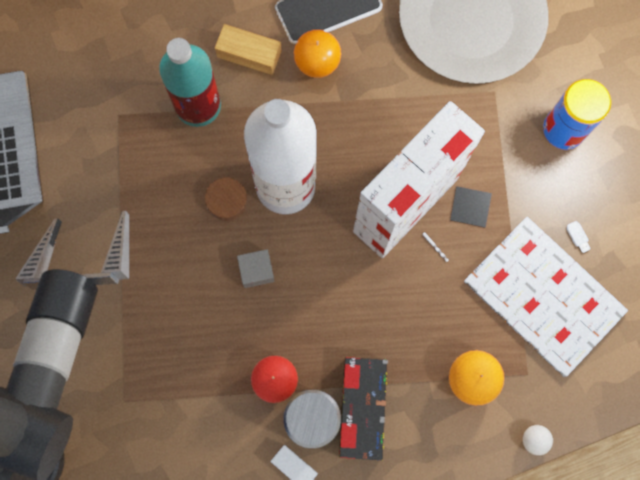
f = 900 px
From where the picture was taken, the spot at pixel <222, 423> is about 127 centimetres away.
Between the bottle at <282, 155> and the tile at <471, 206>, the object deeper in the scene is the tile.
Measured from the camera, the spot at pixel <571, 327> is 129 centimetres away.
